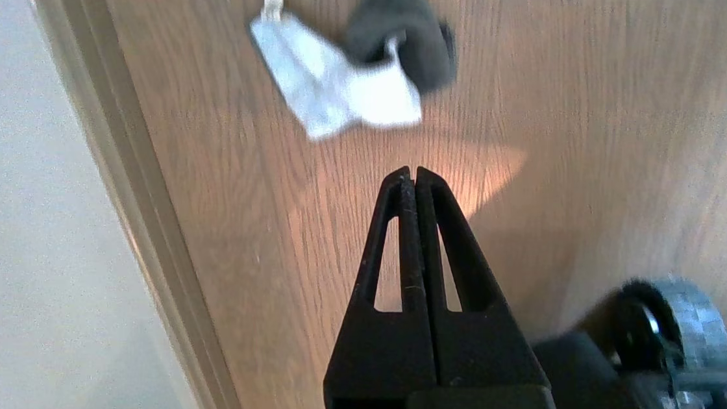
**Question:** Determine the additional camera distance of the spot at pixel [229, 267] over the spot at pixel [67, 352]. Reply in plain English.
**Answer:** Close to 19.2 centimetres.

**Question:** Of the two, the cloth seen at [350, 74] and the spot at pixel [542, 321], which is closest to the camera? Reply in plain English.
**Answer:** The cloth seen at [350, 74] is nearer the lens.

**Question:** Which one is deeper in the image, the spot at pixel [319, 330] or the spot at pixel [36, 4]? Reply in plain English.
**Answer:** I think the spot at pixel [319, 330].

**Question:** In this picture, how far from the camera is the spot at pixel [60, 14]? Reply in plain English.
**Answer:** About 35.4 centimetres.

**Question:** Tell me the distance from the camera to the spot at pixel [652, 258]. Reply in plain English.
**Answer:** The spot at pixel [652, 258] sits about 53.5 centimetres away.

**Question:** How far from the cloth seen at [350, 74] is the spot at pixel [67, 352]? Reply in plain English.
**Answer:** The distance is about 34.1 centimetres.

